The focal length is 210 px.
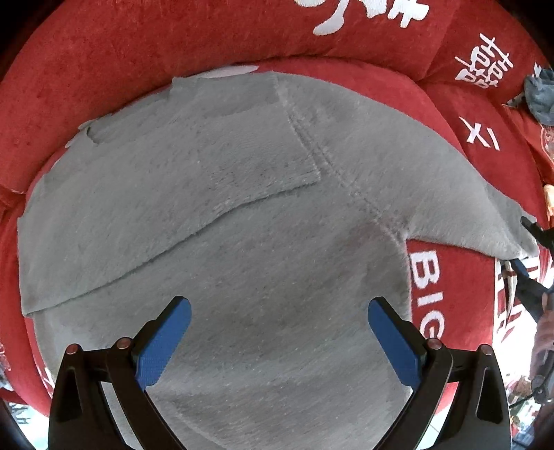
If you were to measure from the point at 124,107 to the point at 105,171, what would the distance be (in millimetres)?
90

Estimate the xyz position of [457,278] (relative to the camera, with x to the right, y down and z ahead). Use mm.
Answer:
(196, 47, 168)

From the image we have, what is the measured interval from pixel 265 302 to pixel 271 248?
0.119 ft

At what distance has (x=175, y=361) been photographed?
0.125m

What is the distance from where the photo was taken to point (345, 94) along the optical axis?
0.587 ft

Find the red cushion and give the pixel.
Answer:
(173, 52)

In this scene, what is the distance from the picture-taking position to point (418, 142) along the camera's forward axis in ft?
0.609

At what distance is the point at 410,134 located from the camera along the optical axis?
0.610ft

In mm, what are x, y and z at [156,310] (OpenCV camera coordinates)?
(-91, 57, 134)

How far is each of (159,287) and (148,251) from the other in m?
0.028

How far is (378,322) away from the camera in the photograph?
92 millimetres

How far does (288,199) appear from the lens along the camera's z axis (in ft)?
0.503

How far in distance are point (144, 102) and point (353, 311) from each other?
0.298m

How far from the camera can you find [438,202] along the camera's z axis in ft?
0.565

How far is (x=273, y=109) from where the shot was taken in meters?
0.163
